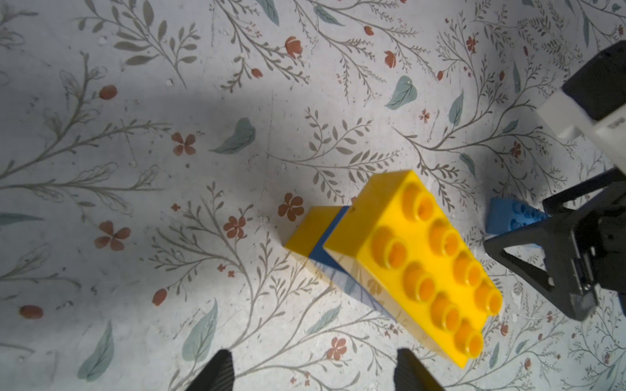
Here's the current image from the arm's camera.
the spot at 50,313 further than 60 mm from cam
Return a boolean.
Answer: True
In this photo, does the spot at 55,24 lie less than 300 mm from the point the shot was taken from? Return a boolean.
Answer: True
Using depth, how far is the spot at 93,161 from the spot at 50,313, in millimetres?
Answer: approx 67 mm
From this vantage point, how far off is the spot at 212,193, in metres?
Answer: About 0.148 m from the camera.
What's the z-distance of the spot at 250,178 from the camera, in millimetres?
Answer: I'd estimate 158 mm.
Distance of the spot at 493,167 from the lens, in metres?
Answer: 0.254 m.
